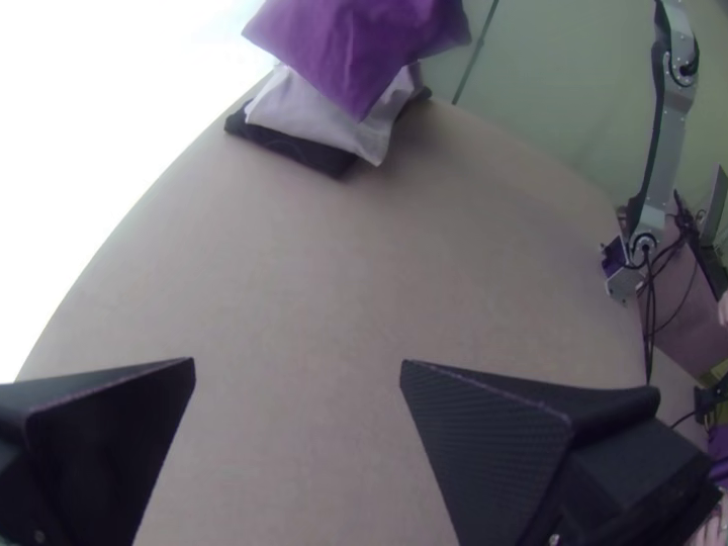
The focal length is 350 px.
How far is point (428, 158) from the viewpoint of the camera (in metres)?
0.493

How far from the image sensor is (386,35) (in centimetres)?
25.9

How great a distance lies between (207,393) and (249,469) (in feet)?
0.235

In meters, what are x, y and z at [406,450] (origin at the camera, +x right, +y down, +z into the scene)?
(0.042, 0.150, 0.272)

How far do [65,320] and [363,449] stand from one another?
0.986 feet

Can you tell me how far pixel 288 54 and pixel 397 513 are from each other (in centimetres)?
41.1

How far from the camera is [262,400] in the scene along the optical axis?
26.2 centimetres

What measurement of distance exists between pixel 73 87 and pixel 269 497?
0.483 m

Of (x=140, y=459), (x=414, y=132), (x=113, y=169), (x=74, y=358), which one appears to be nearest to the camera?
(x=140, y=459)

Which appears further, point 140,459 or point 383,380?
point 383,380

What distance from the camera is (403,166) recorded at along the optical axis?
0.466 meters

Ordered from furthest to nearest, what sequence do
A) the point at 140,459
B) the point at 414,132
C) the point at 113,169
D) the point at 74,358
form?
the point at 414,132
the point at 113,169
the point at 74,358
the point at 140,459

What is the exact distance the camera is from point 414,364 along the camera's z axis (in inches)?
4.15

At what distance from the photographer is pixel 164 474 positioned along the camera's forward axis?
206 mm

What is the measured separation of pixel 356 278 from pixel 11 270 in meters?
0.402

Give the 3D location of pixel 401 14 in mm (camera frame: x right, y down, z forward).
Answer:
(46, -229, 250)

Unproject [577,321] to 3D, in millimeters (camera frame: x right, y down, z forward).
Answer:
(296, 61, 409)

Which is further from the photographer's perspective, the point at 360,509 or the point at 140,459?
the point at 360,509

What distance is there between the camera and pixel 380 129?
42.9 cm

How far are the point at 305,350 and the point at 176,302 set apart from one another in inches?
4.99

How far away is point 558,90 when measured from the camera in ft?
3.576

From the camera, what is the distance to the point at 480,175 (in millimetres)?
507

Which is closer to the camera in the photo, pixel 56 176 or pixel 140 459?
pixel 140 459
